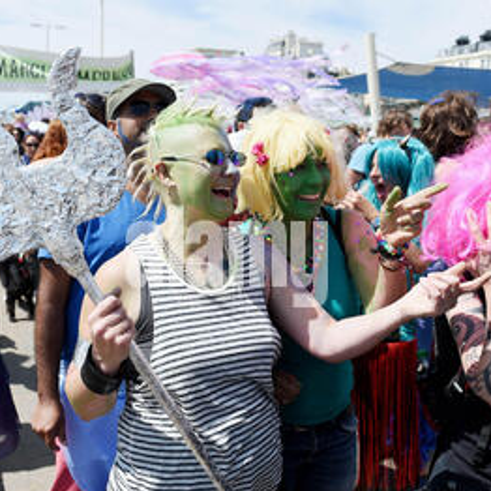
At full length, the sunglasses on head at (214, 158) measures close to 0.18 m.
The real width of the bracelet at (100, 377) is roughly 0.08 m.
